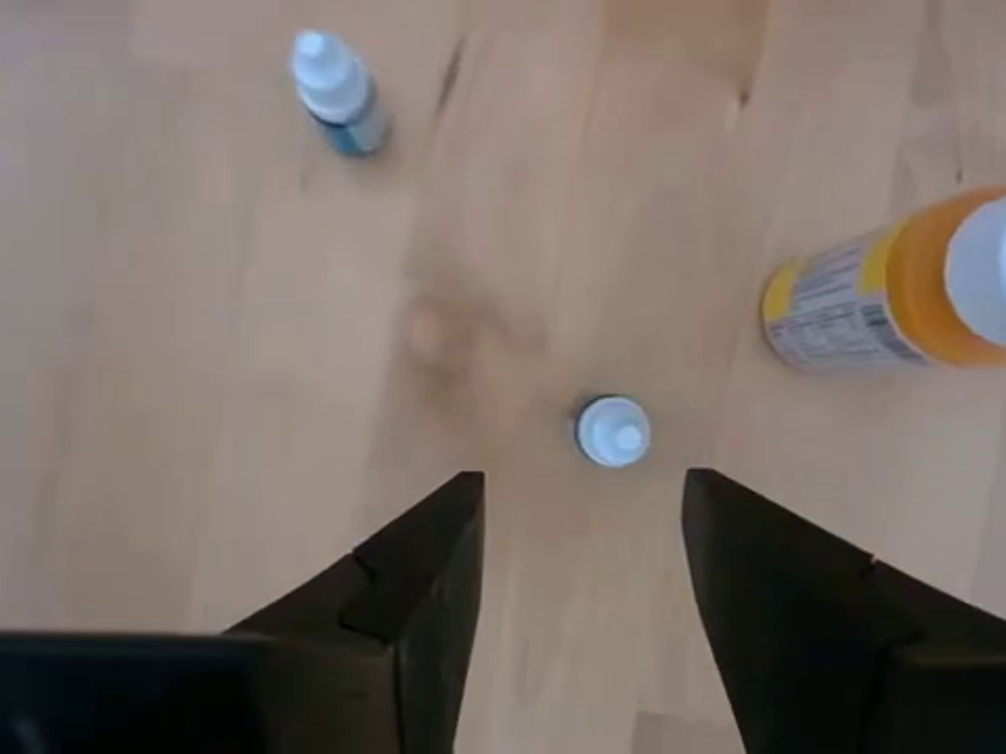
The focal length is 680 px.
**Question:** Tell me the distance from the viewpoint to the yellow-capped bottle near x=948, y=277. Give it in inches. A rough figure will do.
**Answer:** 5in

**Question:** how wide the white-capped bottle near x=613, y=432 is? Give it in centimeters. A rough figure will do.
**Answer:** 2cm

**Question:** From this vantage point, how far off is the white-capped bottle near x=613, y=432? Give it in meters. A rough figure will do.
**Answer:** 0.17m

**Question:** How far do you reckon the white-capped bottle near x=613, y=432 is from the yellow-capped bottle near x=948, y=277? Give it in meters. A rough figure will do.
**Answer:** 0.08m

